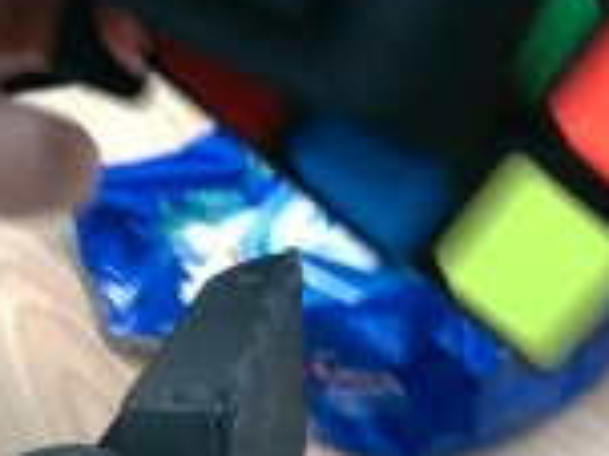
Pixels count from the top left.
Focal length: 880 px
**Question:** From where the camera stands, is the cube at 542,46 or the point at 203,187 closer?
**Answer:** cube at 542,46

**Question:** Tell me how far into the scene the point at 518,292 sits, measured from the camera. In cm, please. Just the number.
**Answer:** 7.1

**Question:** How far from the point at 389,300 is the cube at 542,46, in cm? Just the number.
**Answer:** 18.5

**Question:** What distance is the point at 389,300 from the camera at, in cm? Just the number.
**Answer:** 24.7

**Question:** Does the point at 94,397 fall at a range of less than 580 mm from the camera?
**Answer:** Yes.

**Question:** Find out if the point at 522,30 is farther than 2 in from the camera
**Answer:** Yes.

